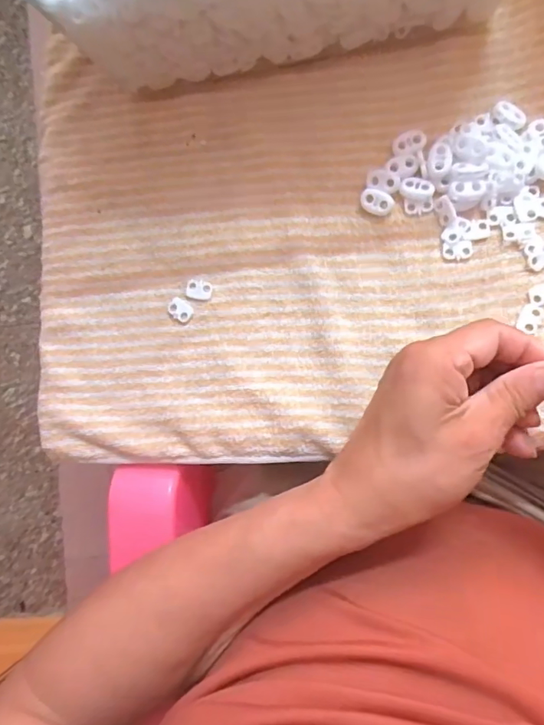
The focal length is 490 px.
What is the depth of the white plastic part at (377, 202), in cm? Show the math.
Opposite edges: (360, 202), (395, 202)
Physical size: about 2.3 cm
Size in the image = 395 - 360 = 35 px
Depth = focal length * physical size / size in the image = 490 * 2.3 / 35 = 32.2 cm
